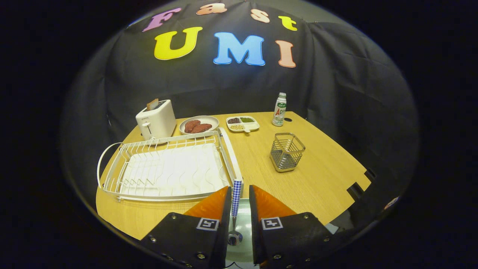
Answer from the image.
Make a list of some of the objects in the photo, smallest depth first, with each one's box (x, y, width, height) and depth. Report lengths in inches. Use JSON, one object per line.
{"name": "white dish rack", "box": [97, 127, 146, 74], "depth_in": 14.0}
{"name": "white toaster", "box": [136, 99, 40, 41], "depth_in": 15.5}
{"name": "bread slice", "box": [146, 98, 13, 13], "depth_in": 16.7}
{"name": "brown meat piece", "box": [191, 124, 21, 9], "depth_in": 21.3}
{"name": "brown meat piece", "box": [184, 120, 17, 13], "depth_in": 22.0}
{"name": "white bottle", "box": [272, 92, 14, 34], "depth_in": 22.1}
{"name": "white divided plate", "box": [226, 115, 34, 17], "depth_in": 23.1}
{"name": "white divided plate", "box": [179, 115, 40, 19], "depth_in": 24.0}

